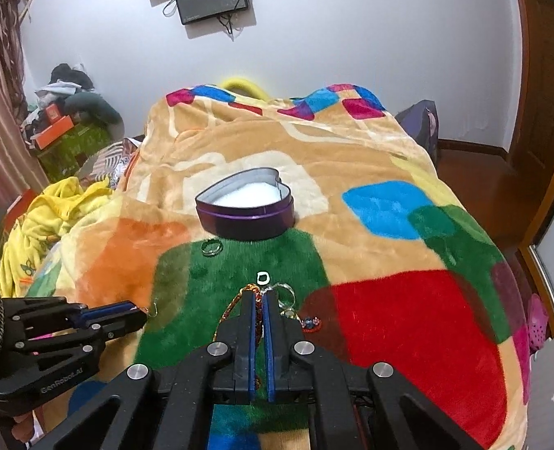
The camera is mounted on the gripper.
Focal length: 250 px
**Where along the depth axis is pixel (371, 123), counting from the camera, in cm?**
62.8 centimeters

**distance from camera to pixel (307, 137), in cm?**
39.2 centimeters

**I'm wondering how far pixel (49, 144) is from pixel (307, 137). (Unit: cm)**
168.5 centimeters

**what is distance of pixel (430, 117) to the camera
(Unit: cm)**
113.6 centimeters

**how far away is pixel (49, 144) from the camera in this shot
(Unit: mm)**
1069 millimeters

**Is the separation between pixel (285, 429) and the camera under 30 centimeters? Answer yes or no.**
Yes

